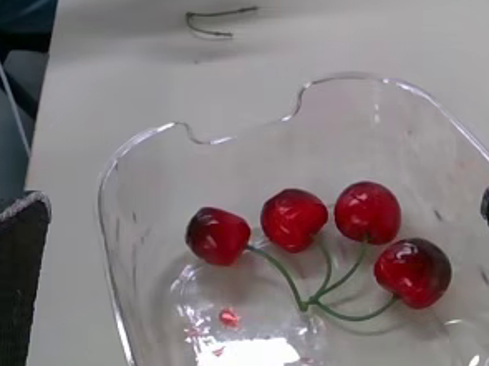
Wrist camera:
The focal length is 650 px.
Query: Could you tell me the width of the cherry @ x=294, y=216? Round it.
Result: 3 cm wide.
